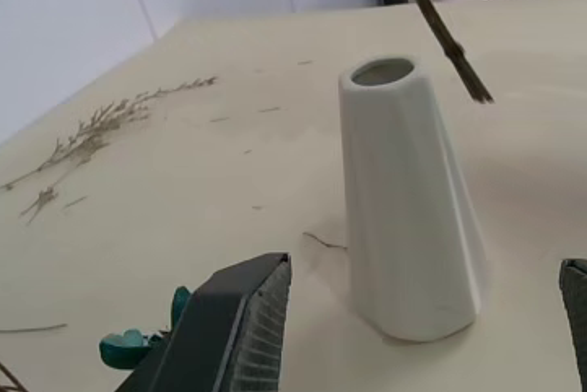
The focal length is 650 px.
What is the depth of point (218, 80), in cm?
74.7
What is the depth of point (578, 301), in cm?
10.3
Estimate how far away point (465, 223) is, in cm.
31.5
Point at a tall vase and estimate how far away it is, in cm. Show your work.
Pixel: (412, 230)
Endpoints: (406, 60), (422, 341)
Apparent span = √((422 − 406)² + (341 − 60)²) = 281 px
Physical span ≈ 13.8 cm
Depth = focal length × physical span ÷ apparent span = 650 × 13.8 ÷ 281 = 31.9 cm
